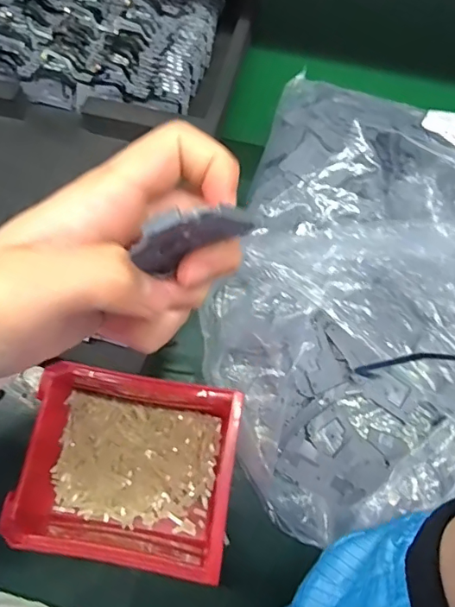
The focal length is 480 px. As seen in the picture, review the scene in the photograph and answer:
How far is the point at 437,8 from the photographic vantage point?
56.8 cm

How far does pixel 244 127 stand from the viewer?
460 millimetres

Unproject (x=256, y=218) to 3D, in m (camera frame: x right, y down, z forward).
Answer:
(0.023, -0.066, 0.378)

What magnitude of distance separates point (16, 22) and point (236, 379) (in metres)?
0.378

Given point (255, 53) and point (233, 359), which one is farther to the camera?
point (255, 53)

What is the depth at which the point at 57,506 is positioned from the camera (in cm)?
33.7

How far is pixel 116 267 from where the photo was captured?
0.436ft

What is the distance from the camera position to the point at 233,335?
1.176ft

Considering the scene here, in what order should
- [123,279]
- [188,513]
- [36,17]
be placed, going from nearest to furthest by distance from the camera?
[123,279]
[188,513]
[36,17]

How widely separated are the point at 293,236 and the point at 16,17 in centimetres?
33.0

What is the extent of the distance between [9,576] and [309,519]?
0.202 metres

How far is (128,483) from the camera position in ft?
1.112

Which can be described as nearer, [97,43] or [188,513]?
[188,513]

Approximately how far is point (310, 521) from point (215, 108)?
32.9 cm

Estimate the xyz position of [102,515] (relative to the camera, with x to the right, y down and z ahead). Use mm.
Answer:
(-86, 146, 338)

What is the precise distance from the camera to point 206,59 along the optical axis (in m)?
0.451

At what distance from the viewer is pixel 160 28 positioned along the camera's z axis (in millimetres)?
448

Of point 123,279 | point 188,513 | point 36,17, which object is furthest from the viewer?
point 36,17

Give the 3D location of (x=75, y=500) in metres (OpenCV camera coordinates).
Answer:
(-0.106, 0.137, 0.340)

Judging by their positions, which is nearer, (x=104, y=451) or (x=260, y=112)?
(x=104, y=451)

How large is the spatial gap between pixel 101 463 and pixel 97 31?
1.254ft

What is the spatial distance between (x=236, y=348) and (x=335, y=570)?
0.513 feet

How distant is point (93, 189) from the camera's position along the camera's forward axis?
0.143 meters
